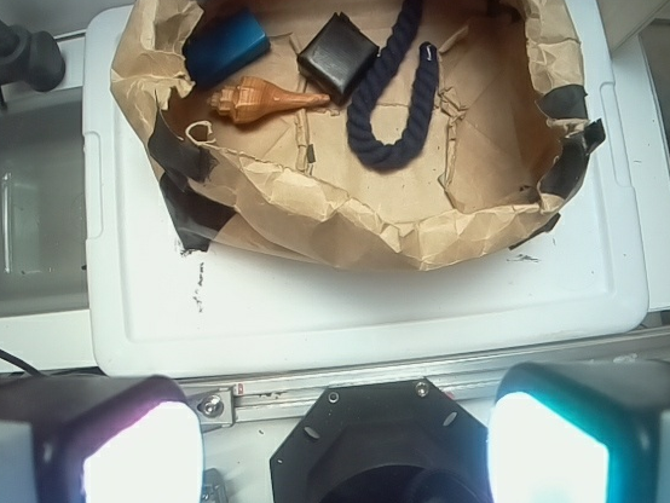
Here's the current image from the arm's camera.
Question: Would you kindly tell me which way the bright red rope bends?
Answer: The rope is dark navy, not red; it bends in a U shape.

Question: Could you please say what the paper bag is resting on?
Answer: A white plastic lid.

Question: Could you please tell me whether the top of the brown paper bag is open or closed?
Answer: It's open.

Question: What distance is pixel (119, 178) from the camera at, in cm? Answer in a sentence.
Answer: That's 32.0 centimetres.

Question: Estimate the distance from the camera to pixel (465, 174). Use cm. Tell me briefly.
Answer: Roughly 31.1 centimetres.

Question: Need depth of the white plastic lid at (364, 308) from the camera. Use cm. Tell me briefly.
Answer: Roughly 30.7 centimetres from the viewpoint.

